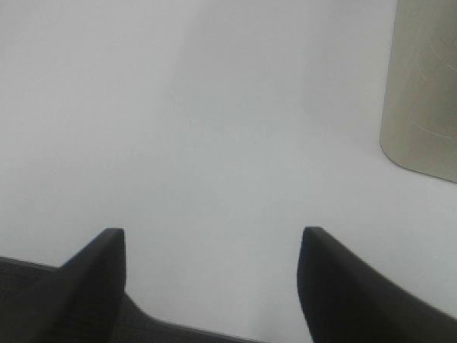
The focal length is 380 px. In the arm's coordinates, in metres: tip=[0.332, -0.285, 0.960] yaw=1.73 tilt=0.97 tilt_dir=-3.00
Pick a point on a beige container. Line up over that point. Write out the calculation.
Beige container: at (422, 85)
Spot straight below the gripper: below the picture
Error right in the picture ≈ 0.179 m
Error up in the picture ≈ 0.183 m
Picture right, in the arm's axes = (cos(yaw), sin(yaw)) = (cos(1.73), sin(1.73)) = (-0.159, 0.987)
Picture up, in the arm's axes = (-sin(yaw), cos(yaw)) = (-0.987, -0.159)
Move = error right · picture right + error up · picture up = 0.179 · (-0.159, 0.987) + 0.183 · (-0.987, -0.159) = (-0.209, 0.148) m
Goal = tip + move = (0.332, -0.285) + (-0.209, 0.148) = (0.123, -0.137) m
Distance to move = √((-0.209)² + 0.148²) = 0.256 m
Already lined up (within 0.02 m)? 0.256 ≥ 0.02, so no
